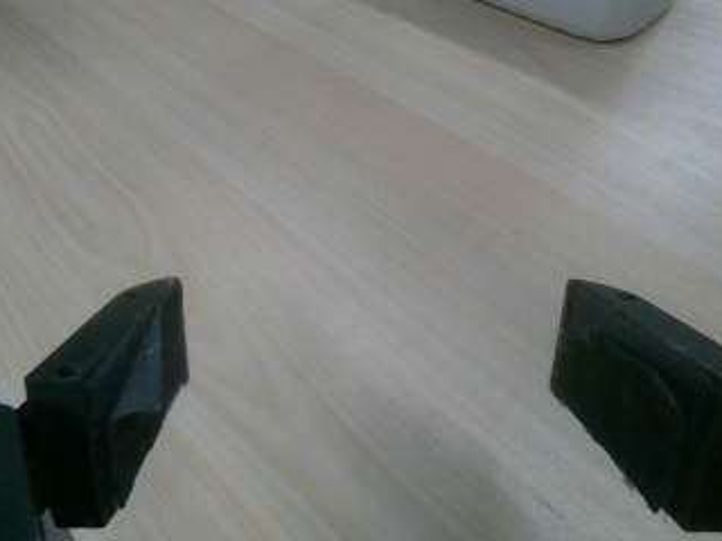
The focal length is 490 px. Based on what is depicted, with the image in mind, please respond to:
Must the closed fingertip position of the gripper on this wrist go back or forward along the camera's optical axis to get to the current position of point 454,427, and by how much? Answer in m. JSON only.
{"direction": "forward", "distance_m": 0.028}

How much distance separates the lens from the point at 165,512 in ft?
0.425

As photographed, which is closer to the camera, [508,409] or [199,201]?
[508,409]

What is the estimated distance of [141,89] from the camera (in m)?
0.235

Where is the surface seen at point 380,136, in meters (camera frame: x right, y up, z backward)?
(0.008, 0.056, -0.208)

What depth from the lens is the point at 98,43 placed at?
259mm

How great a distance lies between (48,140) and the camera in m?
0.216

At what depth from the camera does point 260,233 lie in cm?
18.1

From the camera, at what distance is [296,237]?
179 mm

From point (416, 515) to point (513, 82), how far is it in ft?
0.602

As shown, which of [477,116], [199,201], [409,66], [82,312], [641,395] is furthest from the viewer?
[409,66]

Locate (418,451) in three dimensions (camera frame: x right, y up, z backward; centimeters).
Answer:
(1.6, -5.0, -13.7)

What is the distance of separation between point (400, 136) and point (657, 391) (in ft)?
0.504

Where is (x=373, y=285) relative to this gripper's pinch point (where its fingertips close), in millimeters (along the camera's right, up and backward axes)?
(4, 2, -54)

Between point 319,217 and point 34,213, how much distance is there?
0.119 metres

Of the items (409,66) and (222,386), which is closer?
(222,386)

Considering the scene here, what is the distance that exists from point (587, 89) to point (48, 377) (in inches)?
9.02

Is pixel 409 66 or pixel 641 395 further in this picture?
pixel 409 66

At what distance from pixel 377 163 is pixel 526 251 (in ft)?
0.221

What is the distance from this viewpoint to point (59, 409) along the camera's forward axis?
0.061m

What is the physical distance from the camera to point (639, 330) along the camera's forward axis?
79 mm

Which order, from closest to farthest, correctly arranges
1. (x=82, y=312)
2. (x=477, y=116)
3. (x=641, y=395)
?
1. (x=641, y=395)
2. (x=82, y=312)
3. (x=477, y=116)

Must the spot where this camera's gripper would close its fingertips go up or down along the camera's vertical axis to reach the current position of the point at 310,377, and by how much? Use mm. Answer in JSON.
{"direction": "down", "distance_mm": 26}

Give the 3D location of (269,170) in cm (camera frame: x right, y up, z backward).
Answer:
(-3.8, 4.1, -19.9)

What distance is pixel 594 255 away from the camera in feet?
0.560

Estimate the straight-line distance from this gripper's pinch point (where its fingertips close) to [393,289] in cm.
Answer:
5.4

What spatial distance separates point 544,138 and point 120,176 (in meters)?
0.176
